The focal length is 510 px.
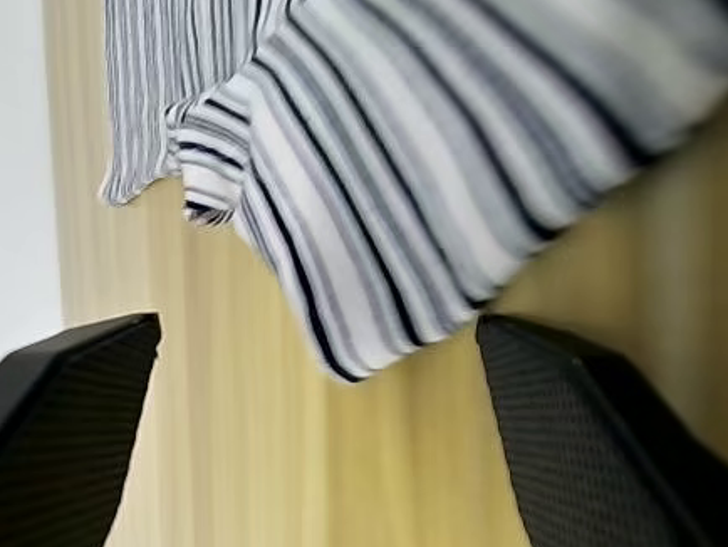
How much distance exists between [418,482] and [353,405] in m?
0.026

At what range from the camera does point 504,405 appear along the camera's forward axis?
9.1 centimetres

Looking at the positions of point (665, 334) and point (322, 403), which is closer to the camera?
point (665, 334)

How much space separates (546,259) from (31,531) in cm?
9.4

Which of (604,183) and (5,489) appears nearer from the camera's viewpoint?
(5,489)

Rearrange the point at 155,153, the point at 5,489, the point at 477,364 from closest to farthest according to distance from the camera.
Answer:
the point at 5,489 → the point at 477,364 → the point at 155,153

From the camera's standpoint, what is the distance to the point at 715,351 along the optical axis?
87 millimetres

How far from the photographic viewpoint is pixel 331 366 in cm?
13.5

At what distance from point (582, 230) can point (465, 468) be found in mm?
60

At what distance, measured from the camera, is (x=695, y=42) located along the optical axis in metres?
0.083

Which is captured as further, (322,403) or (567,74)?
(322,403)

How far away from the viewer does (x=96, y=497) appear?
7.2 cm

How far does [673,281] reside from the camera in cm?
9.1

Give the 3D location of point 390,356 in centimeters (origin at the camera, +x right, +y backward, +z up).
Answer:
(0.6, -12.1, -2.0)

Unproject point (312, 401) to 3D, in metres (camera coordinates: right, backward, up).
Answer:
(-0.016, -0.160, -0.041)

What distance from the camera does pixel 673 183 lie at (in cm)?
9.0

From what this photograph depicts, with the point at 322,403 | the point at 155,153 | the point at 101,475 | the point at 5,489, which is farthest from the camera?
the point at 155,153

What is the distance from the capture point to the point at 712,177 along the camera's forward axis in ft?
0.284

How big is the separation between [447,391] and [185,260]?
0.162 m

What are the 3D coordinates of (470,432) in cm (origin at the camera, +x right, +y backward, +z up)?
(2.4, -11.9, -3.6)

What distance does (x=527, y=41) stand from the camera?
0.328ft

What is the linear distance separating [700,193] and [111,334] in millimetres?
97

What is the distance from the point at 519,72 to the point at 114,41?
0.298m
